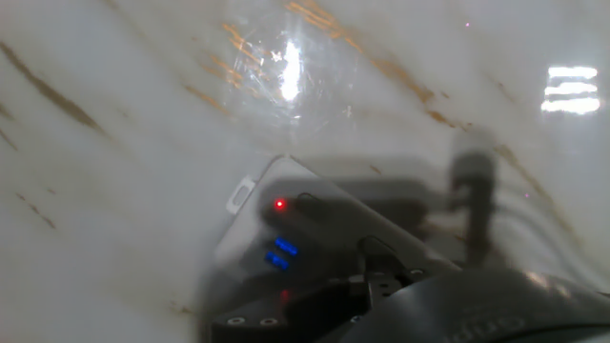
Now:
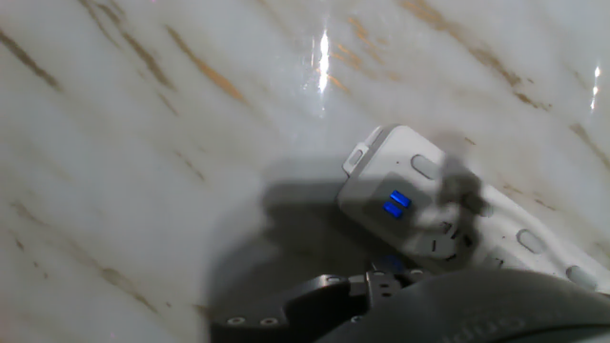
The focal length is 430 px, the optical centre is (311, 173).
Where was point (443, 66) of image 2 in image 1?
[341, 81]
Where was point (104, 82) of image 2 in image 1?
out of view
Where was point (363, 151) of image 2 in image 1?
[249, 188]
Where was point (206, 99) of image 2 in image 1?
[52, 129]
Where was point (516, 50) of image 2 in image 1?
[426, 59]
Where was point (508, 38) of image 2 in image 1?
[416, 46]
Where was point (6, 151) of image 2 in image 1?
out of view
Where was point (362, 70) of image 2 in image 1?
[244, 89]
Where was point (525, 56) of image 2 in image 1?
[438, 66]
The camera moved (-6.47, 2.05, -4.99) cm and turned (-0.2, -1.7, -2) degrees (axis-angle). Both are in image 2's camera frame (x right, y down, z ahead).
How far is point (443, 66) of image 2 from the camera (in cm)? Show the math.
In image 1: (341, 81)
Lens distortion: small
Without the rotation = (341, 81) rotated by (0.2, 1.7, 2) degrees = (357, 81)
Shift in x = 357 - 443 = -86 px
Pixels from centre = 357 - 311 = 46 px
Depth = (focal length * move right - pixels from centre * move ahead) / shift = (430 * (-6.47) - 46 * (-4.99)) / (-86) = (-2782.1 - (-229.54)) / (-86) = -2552.56 / (-86) = 29.7 cm
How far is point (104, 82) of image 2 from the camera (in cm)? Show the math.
In image 1: out of view, so can't triangulate
Depth by eye: about 29.4 cm
